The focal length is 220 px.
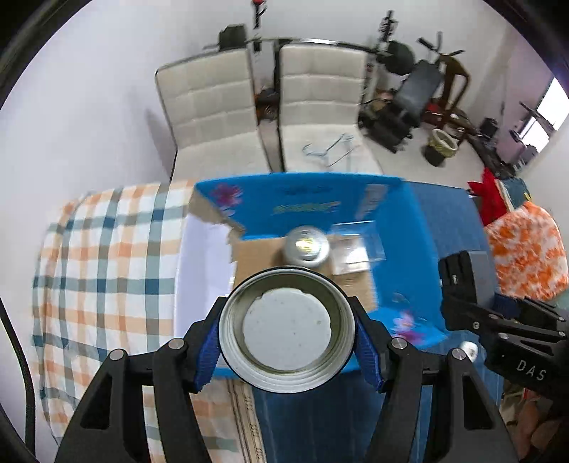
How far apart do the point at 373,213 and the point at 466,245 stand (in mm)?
283

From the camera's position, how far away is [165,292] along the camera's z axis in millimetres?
320

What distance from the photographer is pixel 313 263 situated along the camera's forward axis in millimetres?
293

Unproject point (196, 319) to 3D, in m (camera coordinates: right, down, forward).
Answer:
(-0.116, 0.102, 0.255)

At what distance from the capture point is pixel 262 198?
296 mm

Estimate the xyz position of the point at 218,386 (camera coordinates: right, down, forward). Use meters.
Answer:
(-0.102, 0.220, 0.265)

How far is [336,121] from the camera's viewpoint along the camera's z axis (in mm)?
915

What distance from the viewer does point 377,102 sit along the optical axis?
4.815 ft

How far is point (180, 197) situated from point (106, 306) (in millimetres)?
267

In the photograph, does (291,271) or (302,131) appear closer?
(291,271)

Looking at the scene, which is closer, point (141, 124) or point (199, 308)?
point (199, 308)

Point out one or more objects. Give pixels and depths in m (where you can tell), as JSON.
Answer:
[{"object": "clear plastic case", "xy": [356, 246]}, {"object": "open blue cardboard box", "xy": [309, 205], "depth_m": 0.312}, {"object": "checked cloth", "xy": [107, 271], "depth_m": 0.323}, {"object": "silver can", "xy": [307, 246], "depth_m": 0.300}, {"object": "round metal tin", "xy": [287, 329], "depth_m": 0.099}]

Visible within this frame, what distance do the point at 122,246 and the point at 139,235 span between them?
0.047 meters

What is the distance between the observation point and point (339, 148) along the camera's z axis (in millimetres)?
860

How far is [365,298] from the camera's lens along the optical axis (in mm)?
324

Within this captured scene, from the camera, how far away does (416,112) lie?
1.204 m

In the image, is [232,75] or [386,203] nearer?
[386,203]

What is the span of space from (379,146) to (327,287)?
173.5 cm
